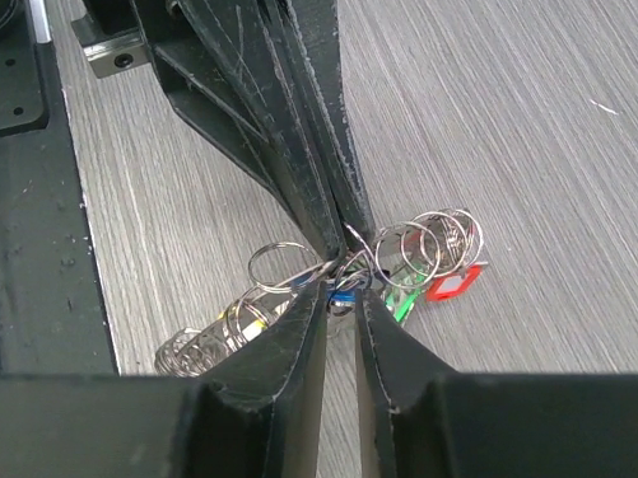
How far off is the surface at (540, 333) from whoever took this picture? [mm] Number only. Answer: 300
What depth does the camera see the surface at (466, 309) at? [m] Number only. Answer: 0.304
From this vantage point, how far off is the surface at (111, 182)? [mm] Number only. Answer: 322
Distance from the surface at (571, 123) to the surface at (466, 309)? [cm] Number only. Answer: 16.7
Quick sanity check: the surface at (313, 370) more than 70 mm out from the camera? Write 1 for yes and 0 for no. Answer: 1
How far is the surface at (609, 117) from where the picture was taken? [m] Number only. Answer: 0.359
